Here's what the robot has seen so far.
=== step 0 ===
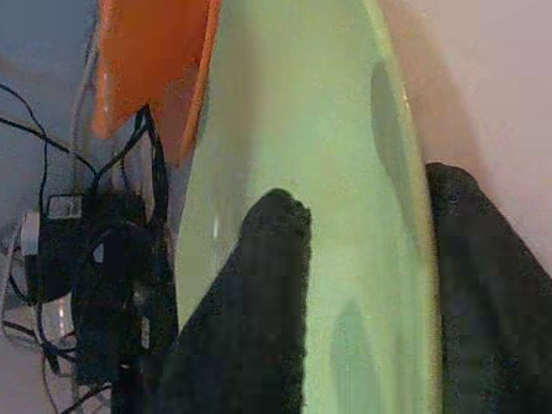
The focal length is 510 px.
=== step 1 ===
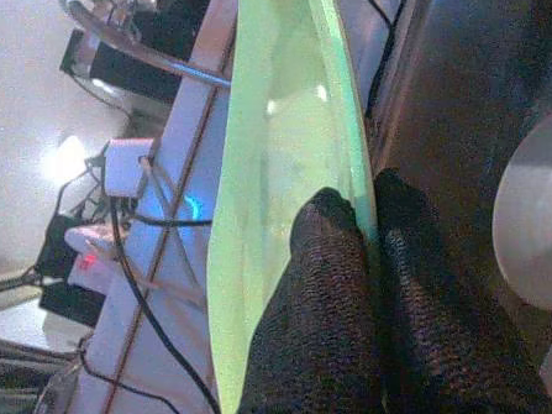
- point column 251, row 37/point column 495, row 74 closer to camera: point column 251, row 37
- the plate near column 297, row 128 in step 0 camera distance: 0.169 meters
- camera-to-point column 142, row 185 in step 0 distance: 0.601 meters
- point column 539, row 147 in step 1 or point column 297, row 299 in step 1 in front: point column 297, row 299 in step 1
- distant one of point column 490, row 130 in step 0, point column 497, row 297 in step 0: point column 490, row 130 in step 0
